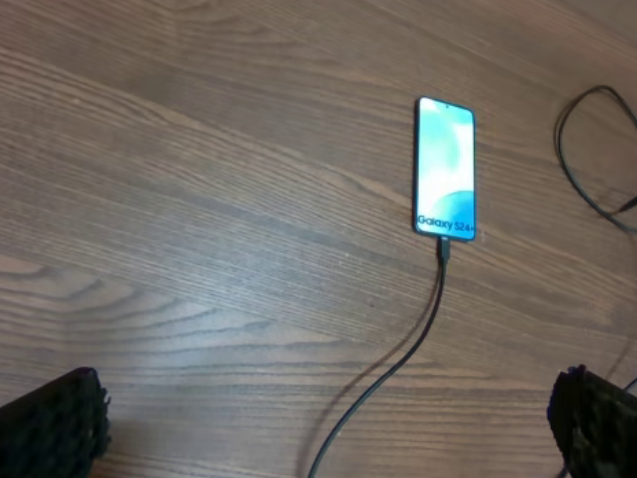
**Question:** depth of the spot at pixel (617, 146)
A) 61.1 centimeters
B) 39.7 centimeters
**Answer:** A

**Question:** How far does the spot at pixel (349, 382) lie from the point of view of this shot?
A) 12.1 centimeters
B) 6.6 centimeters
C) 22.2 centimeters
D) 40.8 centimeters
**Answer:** D

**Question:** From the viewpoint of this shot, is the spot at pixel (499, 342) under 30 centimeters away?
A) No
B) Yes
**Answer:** A

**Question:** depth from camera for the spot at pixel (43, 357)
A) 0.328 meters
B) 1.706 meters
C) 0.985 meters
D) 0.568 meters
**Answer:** A

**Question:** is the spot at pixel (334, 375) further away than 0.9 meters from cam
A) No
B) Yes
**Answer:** A

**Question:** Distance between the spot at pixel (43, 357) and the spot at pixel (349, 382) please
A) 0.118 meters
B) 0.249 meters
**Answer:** B

